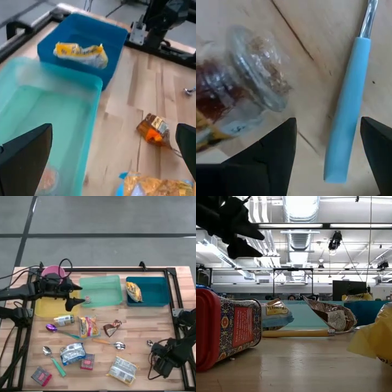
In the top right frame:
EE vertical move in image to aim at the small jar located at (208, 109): up
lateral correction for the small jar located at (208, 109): left
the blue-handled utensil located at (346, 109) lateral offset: right: 7 millimeters
